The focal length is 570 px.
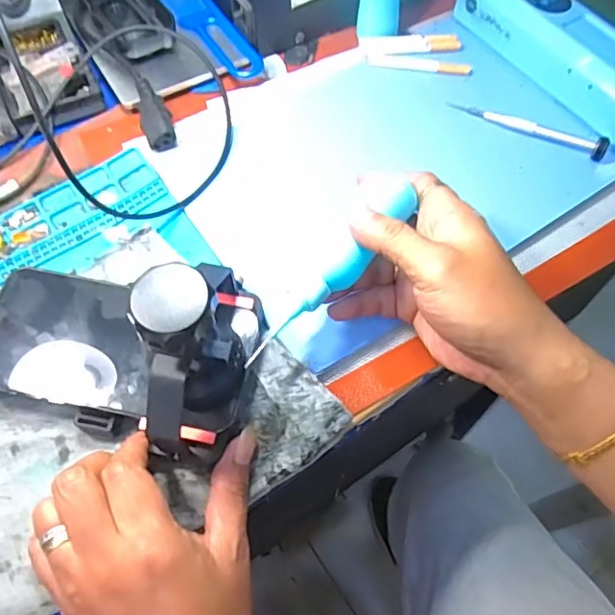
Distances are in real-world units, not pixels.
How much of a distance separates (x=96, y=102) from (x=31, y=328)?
0.22 metres

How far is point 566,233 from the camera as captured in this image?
0.42 metres

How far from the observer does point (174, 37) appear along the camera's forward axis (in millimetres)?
463

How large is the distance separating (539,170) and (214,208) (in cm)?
24.2

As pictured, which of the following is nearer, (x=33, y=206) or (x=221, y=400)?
(x=221, y=400)

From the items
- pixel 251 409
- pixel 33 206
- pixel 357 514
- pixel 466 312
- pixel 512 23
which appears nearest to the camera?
pixel 466 312

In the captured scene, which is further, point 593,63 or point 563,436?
point 593,63

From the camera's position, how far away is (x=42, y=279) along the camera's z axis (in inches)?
13.91

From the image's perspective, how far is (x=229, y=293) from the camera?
358mm

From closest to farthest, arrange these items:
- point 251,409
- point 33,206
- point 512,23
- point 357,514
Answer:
point 251,409
point 33,206
point 512,23
point 357,514

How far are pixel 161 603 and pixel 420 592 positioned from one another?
0.36m

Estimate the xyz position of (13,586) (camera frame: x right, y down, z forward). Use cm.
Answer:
(-15.5, 14.8, 29.7)

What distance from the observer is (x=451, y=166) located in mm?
432

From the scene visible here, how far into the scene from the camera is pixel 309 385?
34.1cm

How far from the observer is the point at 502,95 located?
46.3cm

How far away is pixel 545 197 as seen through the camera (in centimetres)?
41.6

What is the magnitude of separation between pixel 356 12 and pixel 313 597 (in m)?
0.95

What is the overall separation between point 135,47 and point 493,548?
53.5 cm

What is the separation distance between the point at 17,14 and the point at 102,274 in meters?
0.24

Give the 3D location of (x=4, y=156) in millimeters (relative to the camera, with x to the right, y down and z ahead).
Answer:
(-235, -116, 441)

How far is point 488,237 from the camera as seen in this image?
0.31 m

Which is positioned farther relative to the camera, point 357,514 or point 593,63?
point 357,514

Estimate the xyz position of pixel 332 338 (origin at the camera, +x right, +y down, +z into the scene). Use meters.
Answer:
(0.016, 0.020, 0.360)
